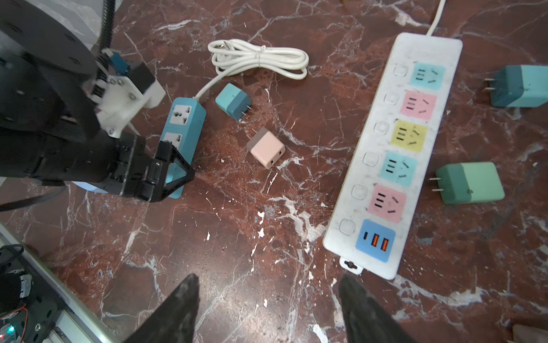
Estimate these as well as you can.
Prompt: Vector, fingertips to the long white strip, camera axes x right, y down, z forward, cm.
Response: (16.4, -8.9, 14.5)

